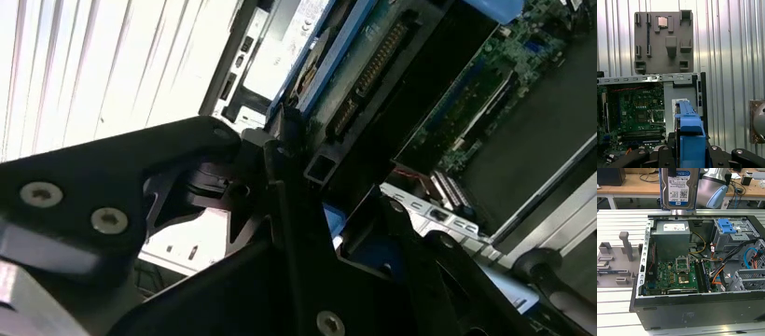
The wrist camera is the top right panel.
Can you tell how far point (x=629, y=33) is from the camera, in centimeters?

Maybe 49.4 cm.

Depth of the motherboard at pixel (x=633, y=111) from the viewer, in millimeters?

The motherboard at pixel (x=633, y=111) sits about 475 mm away.

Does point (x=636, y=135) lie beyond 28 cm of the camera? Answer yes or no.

yes

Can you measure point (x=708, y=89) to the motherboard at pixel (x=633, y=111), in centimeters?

Straight line: 27.6 cm.

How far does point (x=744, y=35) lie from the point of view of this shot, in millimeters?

Close to 512 mm.

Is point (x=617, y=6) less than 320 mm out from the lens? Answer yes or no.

no

